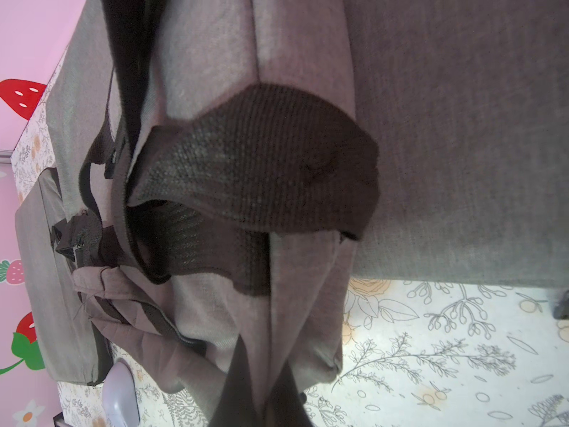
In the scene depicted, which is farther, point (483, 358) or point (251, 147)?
point (483, 358)

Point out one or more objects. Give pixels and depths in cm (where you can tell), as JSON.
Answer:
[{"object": "mouse", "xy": [120, 399], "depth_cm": 36.7}, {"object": "black mesh-lined pocket", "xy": [253, 166]}]

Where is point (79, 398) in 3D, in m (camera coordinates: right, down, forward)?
(-0.469, 0.394, 0.496)

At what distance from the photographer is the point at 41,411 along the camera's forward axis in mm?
585

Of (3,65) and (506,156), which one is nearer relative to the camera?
(506,156)

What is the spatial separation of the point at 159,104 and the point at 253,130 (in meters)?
0.055

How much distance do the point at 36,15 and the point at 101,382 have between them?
61.9 centimetres

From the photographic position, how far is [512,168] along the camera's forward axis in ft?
0.357

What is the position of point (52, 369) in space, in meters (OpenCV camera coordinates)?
(-0.559, 0.350, 0.515)

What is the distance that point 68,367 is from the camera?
464mm

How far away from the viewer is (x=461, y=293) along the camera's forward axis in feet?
0.569

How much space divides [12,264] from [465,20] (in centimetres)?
99.1

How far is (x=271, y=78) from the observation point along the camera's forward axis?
6.7 cm

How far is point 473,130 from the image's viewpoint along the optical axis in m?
0.111

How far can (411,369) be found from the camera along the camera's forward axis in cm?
19.1

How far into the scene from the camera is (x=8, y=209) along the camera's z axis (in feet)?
1.964

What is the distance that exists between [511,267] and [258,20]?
143mm

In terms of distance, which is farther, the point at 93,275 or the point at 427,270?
the point at 93,275
